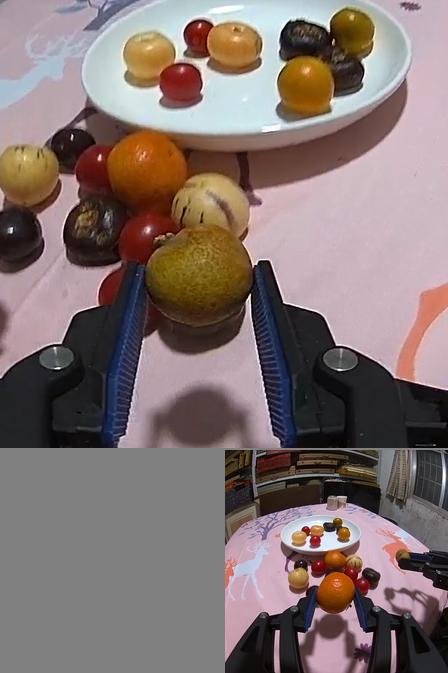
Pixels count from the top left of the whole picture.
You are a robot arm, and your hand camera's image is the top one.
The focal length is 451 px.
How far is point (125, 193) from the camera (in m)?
0.242
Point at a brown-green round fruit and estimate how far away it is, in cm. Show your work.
Position in the image: (199, 274)
Edge pixels: (151, 302), (247, 252)
Size in the image = sqrt((247 - 151)^2 + (302 - 252)^2) = 108 px
Actual size ≈ 2.9 cm
Distance from the camera = focal length * actual size / size in the image = 451 * 2.9 / 108 = 12.1 cm
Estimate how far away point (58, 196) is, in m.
0.288
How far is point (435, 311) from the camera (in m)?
0.181
